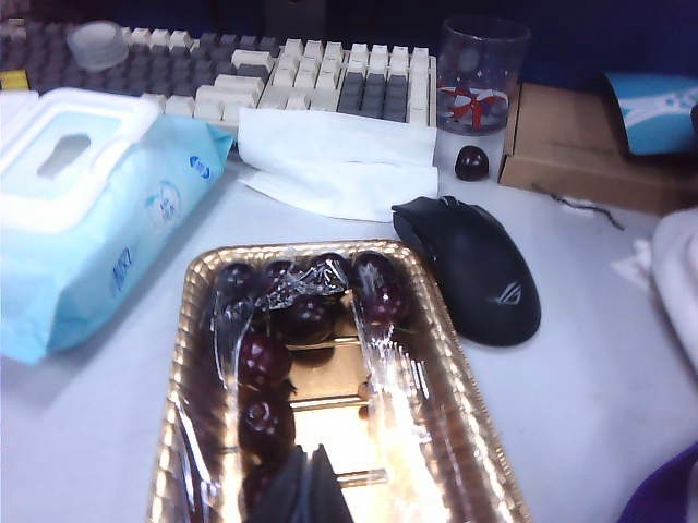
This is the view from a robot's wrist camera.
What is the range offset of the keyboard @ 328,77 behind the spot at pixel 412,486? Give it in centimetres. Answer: ~22.7 centimetres
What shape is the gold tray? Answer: The gold tray is rectangular with rounded corners.
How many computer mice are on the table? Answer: Just one.
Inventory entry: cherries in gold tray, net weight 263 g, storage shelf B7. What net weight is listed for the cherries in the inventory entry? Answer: The listed net weight is 263 g.
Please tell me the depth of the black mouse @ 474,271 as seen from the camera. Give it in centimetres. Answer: ~28.3 centimetres
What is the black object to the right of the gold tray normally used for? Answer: It is a computer mouse, used to move a pointer and click on things on a screen.
